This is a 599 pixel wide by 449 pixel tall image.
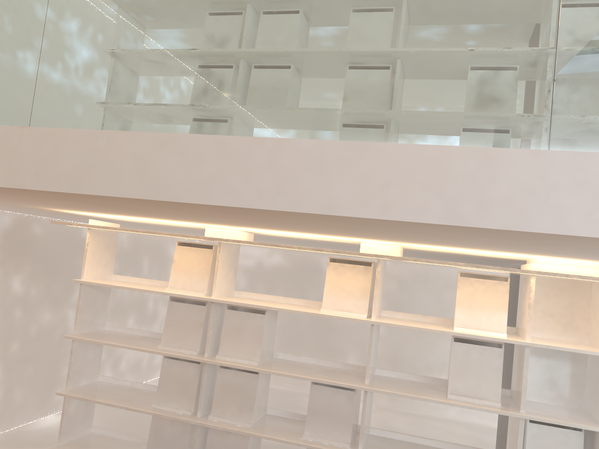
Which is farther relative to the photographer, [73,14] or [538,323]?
[538,323]

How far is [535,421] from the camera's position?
267 cm

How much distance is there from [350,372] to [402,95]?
177cm

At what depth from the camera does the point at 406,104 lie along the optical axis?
1598 mm

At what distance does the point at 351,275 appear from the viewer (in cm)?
276

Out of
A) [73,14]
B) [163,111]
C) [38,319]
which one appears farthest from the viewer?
[38,319]

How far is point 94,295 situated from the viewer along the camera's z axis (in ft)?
10.7

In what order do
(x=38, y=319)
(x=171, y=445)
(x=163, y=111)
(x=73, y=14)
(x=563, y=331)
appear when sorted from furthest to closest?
(x=38, y=319)
(x=171, y=445)
(x=563, y=331)
(x=73, y=14)
(x=163, y=111)

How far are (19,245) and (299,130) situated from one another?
355cm

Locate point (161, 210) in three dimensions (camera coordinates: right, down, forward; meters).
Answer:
(-0.56, -0.06, 2.09)

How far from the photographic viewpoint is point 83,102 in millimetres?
1912

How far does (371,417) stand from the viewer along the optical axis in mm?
5994

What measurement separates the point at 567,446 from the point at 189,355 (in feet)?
6.34

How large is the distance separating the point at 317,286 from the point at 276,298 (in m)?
3.88

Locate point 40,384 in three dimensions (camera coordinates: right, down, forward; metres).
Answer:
(-2.34, 1.45, 4.69)

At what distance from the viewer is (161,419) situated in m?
2.97

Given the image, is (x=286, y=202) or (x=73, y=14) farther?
(x=73, y=14)

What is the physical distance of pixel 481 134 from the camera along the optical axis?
1.53 m

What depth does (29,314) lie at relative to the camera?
4.49 meters

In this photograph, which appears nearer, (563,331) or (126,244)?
(563,331)

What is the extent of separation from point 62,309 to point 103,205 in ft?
10.4

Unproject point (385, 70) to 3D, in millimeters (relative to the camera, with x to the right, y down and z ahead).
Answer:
(269, -483, 1627)

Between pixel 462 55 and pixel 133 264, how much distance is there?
508 cm
